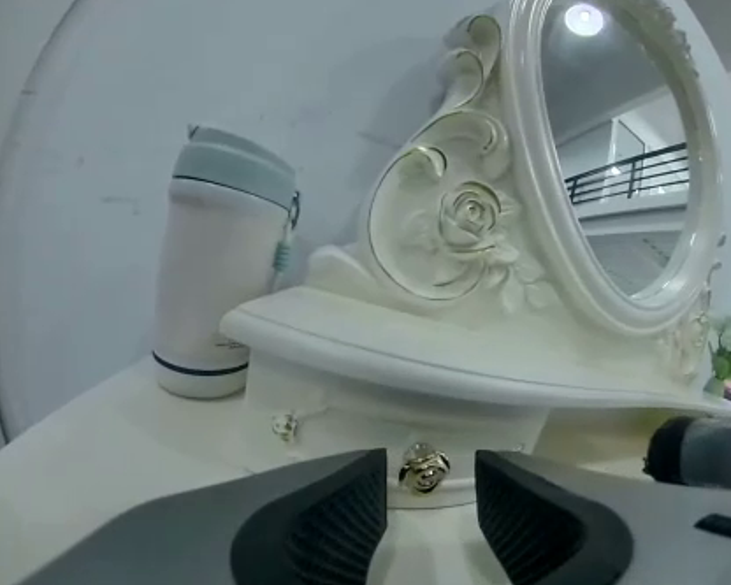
Question: Depth to the small gold knob at (424, 469), please. No need to be exact. Don't guess: give N/A if it isn't shown.
Answer: 11 cm

Question: Give a pixel on any drawer, and its distance along the optical axis in centimeters. Don't guess: give N/A if it isn't shown.
Answer: (454, 429), 12 cm

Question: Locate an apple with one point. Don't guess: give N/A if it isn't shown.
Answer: N/A

